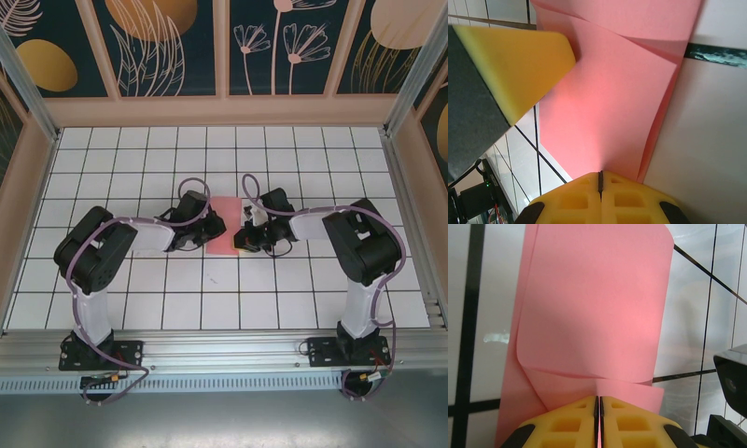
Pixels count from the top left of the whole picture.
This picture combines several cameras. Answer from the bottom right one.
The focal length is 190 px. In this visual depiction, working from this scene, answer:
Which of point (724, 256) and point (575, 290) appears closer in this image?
point (575, 290)

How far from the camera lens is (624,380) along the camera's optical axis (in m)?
0.112

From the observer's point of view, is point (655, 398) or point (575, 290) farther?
point (655, 398)

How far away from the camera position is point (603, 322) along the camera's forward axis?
9.8 cm

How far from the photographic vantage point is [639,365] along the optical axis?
120mm

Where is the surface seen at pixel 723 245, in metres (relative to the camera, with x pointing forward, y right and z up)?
(0.204, 0.141, 0.102)

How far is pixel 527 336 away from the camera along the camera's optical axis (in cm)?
7.3

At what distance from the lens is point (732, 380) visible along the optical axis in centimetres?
11.5

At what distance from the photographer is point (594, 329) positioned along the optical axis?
94 millimetres

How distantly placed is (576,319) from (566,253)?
29 millimetres

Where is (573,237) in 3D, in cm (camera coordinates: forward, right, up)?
(8.2, -1.0, 4.5)

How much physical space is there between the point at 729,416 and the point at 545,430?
31.0cm

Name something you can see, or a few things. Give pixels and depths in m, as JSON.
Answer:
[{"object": "paper", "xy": [597, 308], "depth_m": 0.094}]

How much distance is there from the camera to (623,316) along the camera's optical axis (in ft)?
0.352

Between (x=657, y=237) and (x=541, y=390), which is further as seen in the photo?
(x=657, y=237)

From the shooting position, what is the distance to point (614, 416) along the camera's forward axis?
70 mm

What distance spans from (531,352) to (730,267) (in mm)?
260

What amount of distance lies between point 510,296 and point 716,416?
0.175 metres
